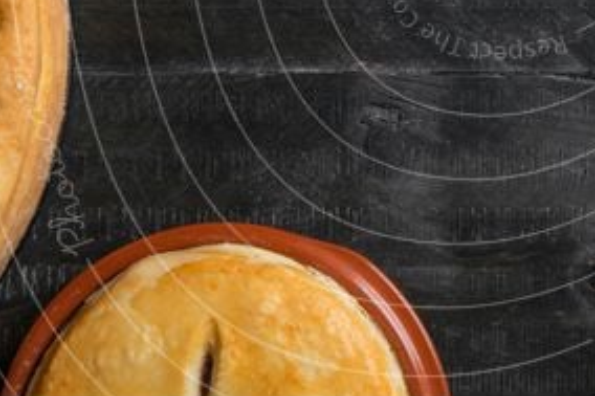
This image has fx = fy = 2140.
(1) Find the distance between the terracotta ramekin located at (273, 242) and the camera. In millimetres, please. Digits only.
Solution: 588
(2) Please give distance of the surface at (422, 24) from the terracotta ramekin located at (273, 242). In millimetres, please. Digits only.
Solution: 75
(3) Estimate how far from the lens the surface at (422, 24) is. In millimetres, please. Digits only.
Solution: 615
(4) 1000mm: is the surface at (275, 313) farther than that from the camera? Reply YES or NO.
Solution: NO.
(5) What is the true 3D distance from the surface at (516, 149) to the surface at (93, 130)? In millimetres, please. Digits only.
Solution: 121
(6) What's the z-distance of the surface at (516, 149) from the camera? In millimetres, please. Digits only.
Solution: 613
